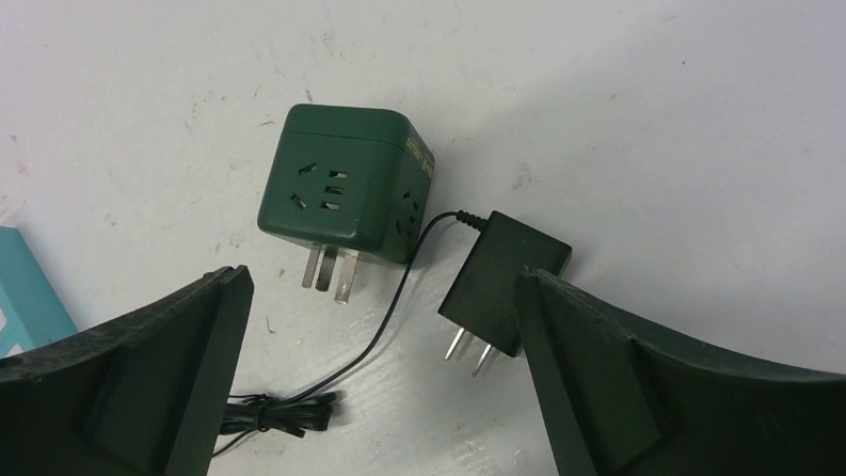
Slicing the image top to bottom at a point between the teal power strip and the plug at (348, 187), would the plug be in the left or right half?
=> Right.
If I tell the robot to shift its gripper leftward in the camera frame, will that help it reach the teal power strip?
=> Yes.
